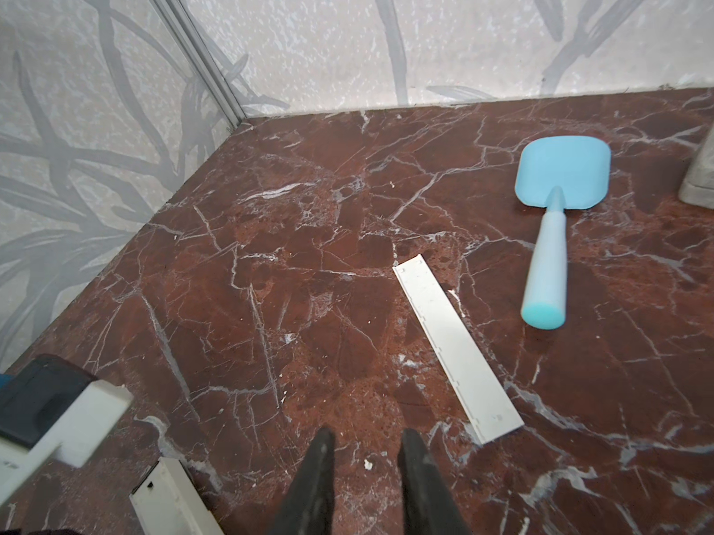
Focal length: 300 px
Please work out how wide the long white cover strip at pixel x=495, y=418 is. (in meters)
The physical width of the long white cover strip at pixel x=495, y=418 comes out to 0.029m.
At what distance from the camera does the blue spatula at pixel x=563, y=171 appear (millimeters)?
The distance from the camera to the blue spatula at pixel x=563, y=171 is 276mm.
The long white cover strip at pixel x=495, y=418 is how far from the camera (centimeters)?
The z-distance from the camera to the long white cover strip at pixel x=495, y=418 is 19.4cm.
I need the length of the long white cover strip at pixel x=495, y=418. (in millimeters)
Lengthwise, the long white cover strip at pixel x=495, y=418 comes in at around 147mm.
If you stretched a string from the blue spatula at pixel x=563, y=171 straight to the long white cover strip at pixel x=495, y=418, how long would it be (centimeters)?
The actual distance between the blue spatula at pixel x=563, y=171 and the long white cover strip at pixel x=495, y=418 is close to 21.7cm.
